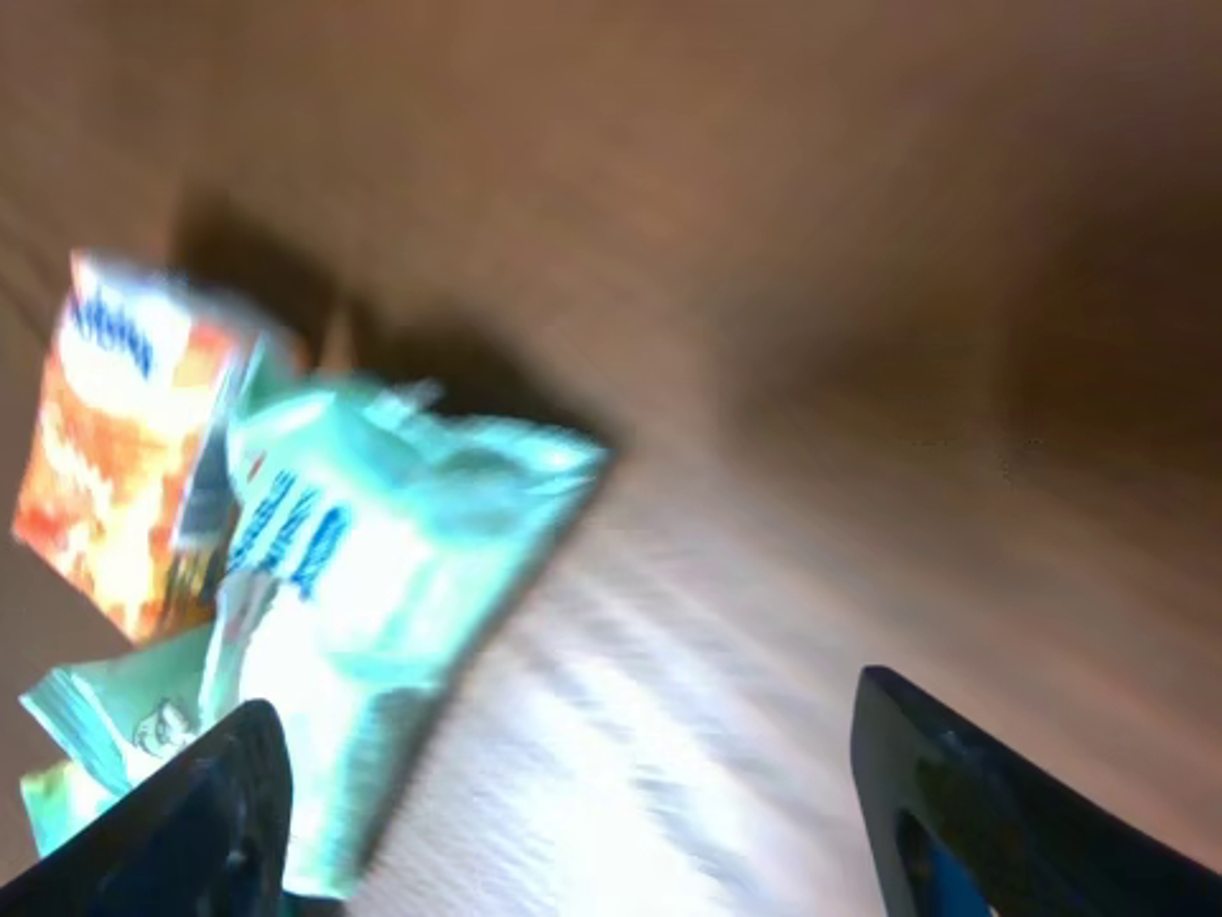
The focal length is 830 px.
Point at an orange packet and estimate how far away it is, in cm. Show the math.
Pixel: (123, 518)
Opposite edges: (98, 605), (182, 284)
Span in pixels = sqrt((182 - 98)**2 + (605 - 284)**2) = 332 px
Real span ~ 7.4 cm
Distance from the camera = focal length * real span / span in pixels = 830 * 7.4 / 332 = 18.5 cm
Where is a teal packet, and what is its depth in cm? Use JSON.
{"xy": [411, 508], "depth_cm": 14.1}
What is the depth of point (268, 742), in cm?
9.0
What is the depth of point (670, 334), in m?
0.149
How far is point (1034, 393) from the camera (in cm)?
12.4
